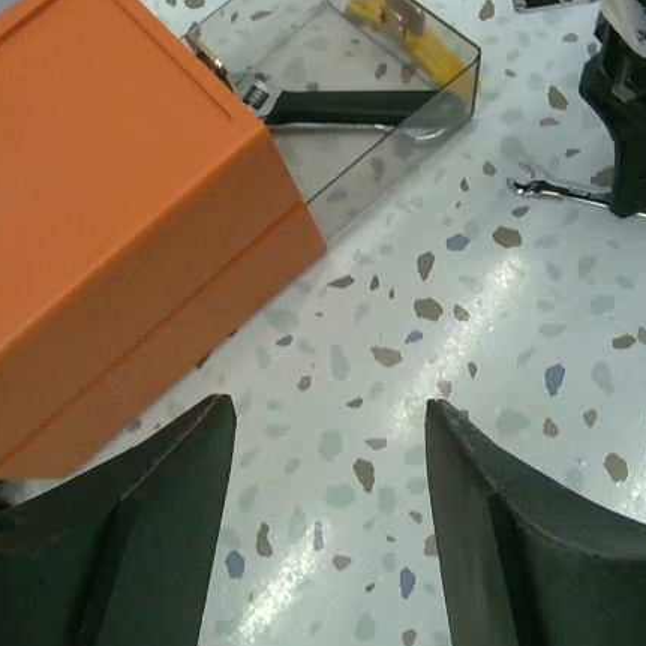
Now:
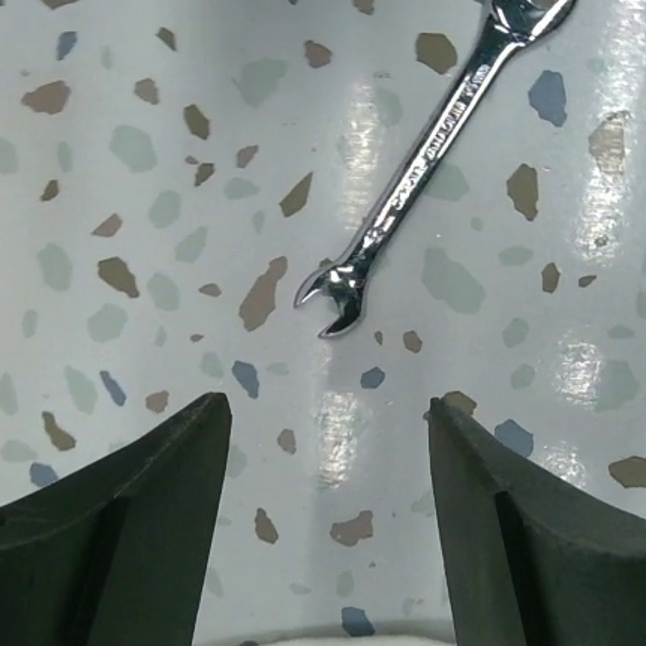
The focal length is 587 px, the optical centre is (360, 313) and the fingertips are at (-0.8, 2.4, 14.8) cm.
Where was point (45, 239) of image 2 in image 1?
[335, 425]
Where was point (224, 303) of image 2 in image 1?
[419, 529]
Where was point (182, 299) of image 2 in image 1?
[395, 510]
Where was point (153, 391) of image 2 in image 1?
[342, 554]
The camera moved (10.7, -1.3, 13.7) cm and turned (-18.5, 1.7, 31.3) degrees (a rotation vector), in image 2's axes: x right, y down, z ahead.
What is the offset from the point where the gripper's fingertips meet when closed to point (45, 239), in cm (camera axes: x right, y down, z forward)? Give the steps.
Match in image 1: (335, 425)
Lens distortion: small
Corrected for the turn = (335, 425) rotated by (18.5, -1.7, -31.3) degrees = (329, 244)
Disparity in x = 329 - 45 = 284 px
Pixels from centre = 329 - 360 = -31 px
Depth = (focal length * move right - pixels from centre * move ahead) / disparity = (587 * 10.7 - (-31) * 13.7) / 284 = (6280.9 - (-424.7)) / 284 = 6705.6 / 284 = 23.6 cm
Right of the camera = (x - centre x) * depth / focal length = (45 - 360) * 23.6 / 587 = -12.7 cm
Down from the camera = (y - centre y) * depth / focal length = (239 - 313) * 23.6 / 587 = -3.0 cm
From the fingertips = (right, down, depth) - fingertips = (-12.7, -3.0, 23.6) - (-0.8, 2.4, 14.8) = (-11.9, -5.4, 8.8) cm
Is that point where the fingertips would close? no
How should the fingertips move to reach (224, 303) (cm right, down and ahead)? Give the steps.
Match in image 1: (419, 529)
Lens distortion: small
Corrected for the turn = (419, 529) rotated by (18.5, -1.7, -31.3) degrees = (448, 286)
Disparity in x = 448 - 224 = 224 px
Pixels from centre = 448 - 360 = 88 px
Depth = (focal length * move right - pixels from centre * move ahead) / disparity = (587 * 10.7 - 88 * 13.7) / 224 = (6280.9 - 1205.6) / 224 = 5075.3 / 224 = 22.7 cm
Right of the camera = (x - centre x) * depth / focal length = (224 - 360) * 22.7 / 587 = -5.3 cm
Down from the camera = (y - centre y) * depth / focal length = (303 - 313) * 22.7 / 587 = -0.4 cm
From the fingertips = (right, down, depth) - fingertips = (-5.3, -0.4, 22.7) - (-0.8, 2.4, 14.8) = (-4.5, -2.8, 7.9) cm
Is that point where the fingertips would close? no
